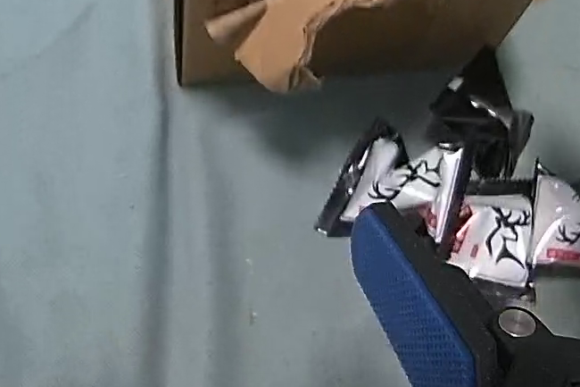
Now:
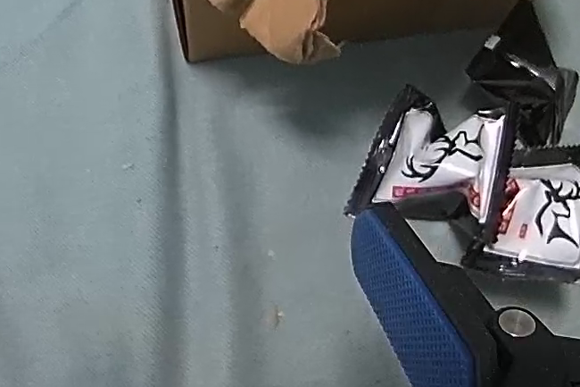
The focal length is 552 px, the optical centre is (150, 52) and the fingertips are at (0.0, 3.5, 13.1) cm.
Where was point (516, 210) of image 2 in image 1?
[468, 232]
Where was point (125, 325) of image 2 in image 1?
[114, 317]
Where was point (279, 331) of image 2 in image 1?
[254, 328]
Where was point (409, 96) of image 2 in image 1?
[377, 127]
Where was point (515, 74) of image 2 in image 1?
[474, 113]
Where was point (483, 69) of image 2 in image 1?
[445, 106]
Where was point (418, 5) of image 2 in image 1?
[391, 47]
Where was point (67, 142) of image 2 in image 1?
[66, 150]
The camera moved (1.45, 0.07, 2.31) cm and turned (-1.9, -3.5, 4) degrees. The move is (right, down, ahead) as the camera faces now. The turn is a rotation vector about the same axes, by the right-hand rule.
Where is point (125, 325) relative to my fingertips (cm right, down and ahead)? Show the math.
Same point in image 1: (114, 317)
Lens distortion: significant, but it mostly cancels in the depth
With the camera's turn undone = (114, 317) rotated by (1.9, 3.5, -4) degrees = (166, 295)
Parallax in x = 166 - 125 = 41 px
Pixels from centre = 166 - 150 = 16 px
Depth = (focal length × move right - pixels from centre × move ahead) / parallax = (552 × 1.45 - 16 × 2.31) / 41 = (800.4 - 36.96) / 41 = 763.44 / 41 = 18.6 cm
Right of the camera ≈ -0.9 cm
Down from the camera ≈ 10.1 cm
Offset = (right, down, depth) - fingertips = (-0.9, 10.1, 18.6) - (0.0, 3.5, 13.1) = (-0.9, 6.6, 5.5) cm
Between the fingers? no
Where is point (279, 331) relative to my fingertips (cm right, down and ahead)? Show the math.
Same point in image 1: (254, 328)
Lens distortion: significant, but it mostly cancels in the depth
With the camera's turn undone = (254, 328) rotated by (1.9, 3.5, -4) degrees = (306, 300)
Parallax in y = 300 - 331 = -31 px
Pixels from centre = 300 - 52 = 248 px
Depth = (focal length × move down - pixels from centre × move ahead) / parallax = (552 × 0.07 - 248 × 2.31) / (-31) = (38.64 - 572.88) / (-31) = -534.24 / (-31) = 17.2 cm
Right of the camera ≈ 4.5 cm
Down from the camera ≈ 9.7 cm
Offset = (right, down, depth) - fingertips = (4.5, 9.7, 17.2) - (0.0, 3.5, 13.1) = (4.5, 6.2, 4.1) cm
Between the fingers? no
